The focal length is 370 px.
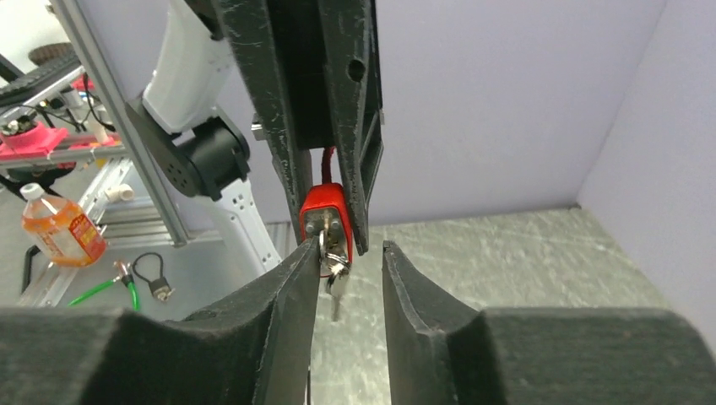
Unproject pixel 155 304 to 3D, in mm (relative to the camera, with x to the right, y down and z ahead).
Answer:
(-418, 207, 728)

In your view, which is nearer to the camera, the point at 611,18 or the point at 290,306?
the point at 290,306

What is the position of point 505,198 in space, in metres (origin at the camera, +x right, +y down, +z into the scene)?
(0.360, -0.006, 0.936)

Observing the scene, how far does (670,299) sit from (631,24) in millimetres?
540

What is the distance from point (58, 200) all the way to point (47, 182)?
961 mm

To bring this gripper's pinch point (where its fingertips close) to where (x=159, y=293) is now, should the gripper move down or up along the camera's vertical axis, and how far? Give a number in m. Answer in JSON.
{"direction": "down", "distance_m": 0.168}

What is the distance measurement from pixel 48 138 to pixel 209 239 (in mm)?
763

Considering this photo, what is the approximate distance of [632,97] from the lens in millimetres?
762

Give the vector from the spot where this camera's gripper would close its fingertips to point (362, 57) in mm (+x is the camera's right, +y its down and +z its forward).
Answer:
(5, -81, 10)

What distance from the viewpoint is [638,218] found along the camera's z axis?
77.7 cm

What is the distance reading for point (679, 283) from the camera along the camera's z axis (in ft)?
2.273

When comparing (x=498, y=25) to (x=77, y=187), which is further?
(x=77, y=187)

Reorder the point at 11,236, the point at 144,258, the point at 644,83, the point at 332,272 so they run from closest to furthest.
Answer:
the point at 332,272 → the point at 644,83 → the point at 144,258 → the point at 11,236

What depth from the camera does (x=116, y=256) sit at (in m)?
0.829

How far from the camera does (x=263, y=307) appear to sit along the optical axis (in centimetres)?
7.8

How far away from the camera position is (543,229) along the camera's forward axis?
87.8 cm

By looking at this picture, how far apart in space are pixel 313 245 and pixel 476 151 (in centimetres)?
76.2

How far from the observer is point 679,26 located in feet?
2.133

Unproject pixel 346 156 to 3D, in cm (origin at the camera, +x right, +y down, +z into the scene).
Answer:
(-0.8, -2.0, 16.4)

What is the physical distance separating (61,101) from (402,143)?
0.743 m

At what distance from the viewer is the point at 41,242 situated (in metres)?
0.738

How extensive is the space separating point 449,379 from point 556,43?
808 mm

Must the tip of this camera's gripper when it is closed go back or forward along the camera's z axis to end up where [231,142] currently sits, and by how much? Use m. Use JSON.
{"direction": "forward", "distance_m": 0.309}

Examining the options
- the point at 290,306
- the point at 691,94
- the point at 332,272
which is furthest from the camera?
the point at 691,94

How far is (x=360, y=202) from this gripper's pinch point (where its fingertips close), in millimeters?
25

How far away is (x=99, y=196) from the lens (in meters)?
1.001
